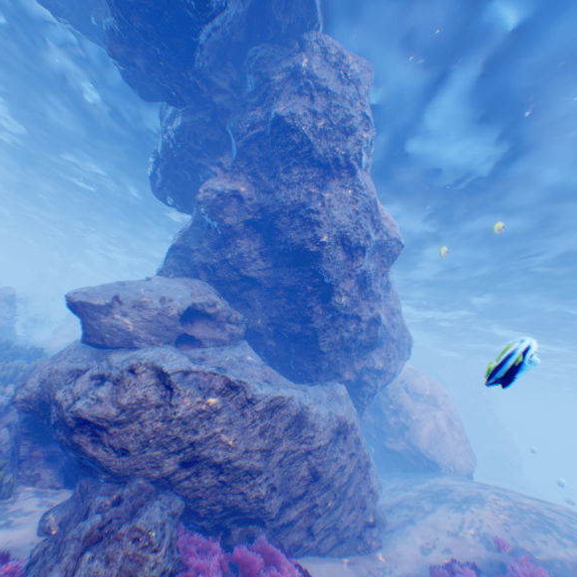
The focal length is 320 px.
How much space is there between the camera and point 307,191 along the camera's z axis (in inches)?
327

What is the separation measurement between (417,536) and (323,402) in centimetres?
453

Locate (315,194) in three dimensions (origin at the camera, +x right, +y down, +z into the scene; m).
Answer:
(0.72, -2.48, 8.26)

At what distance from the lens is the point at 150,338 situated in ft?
24.2

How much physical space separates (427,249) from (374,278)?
10.5 m

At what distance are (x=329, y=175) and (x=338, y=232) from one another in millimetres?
1675

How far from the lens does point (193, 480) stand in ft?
17.7

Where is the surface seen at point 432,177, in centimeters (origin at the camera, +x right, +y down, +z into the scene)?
(595, -459, 1296)

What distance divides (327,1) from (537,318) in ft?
84.1

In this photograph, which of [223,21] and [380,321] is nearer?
[223,21]

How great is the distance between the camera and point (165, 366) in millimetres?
5486

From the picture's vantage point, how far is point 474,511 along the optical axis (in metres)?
8.98

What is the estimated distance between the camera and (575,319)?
73.4ft

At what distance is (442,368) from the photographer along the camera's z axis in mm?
42223

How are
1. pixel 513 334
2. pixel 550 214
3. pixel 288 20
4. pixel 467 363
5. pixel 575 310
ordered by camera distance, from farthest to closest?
pixel 467 363 → pixel 513 334 → pixel 575 310 → pixel 550 214 → pixel 288 20

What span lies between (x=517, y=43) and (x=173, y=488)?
12.5 meters

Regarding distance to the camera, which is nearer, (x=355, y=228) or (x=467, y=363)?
(x=355, y=228)

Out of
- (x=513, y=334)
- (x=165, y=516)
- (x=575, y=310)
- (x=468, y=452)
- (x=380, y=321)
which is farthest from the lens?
(x=513, y=334)

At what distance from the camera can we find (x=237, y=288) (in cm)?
952

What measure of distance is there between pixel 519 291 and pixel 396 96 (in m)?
16.8

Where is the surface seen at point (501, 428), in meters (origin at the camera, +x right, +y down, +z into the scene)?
(24.44, 16.04, 37.16)

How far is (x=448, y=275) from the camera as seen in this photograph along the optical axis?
20.8 m

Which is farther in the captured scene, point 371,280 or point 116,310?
point 371,280
